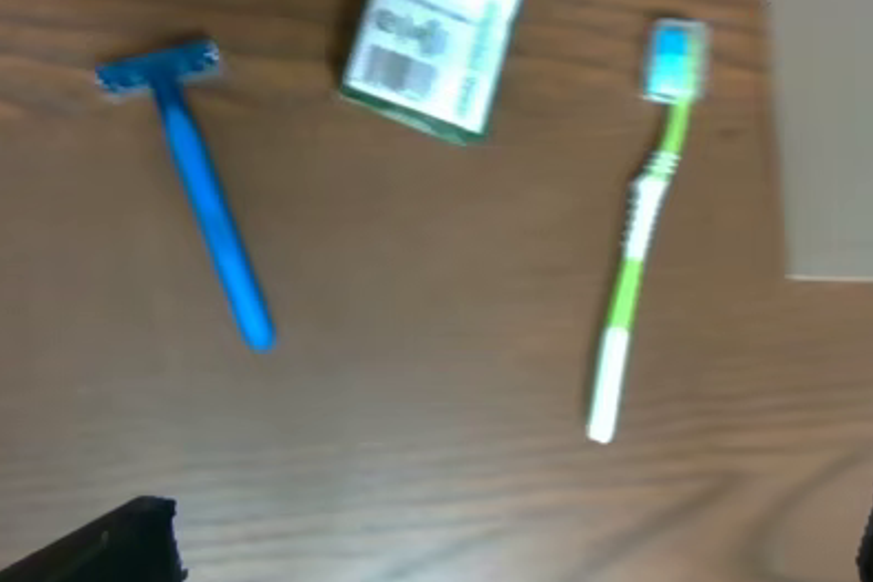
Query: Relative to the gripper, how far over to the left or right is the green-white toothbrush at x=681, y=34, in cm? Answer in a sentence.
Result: The horizontal offset in the image from the tool tip to the green-white toothbrush at x=681, y=34 is 7.7 cm to the right.
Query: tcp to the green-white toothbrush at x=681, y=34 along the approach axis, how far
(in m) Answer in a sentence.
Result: Ignoring sideways offset, the green-white toothbrush at x=681, y=34 is ahead of the fingertips along the gripper's axis by 0.265 m.
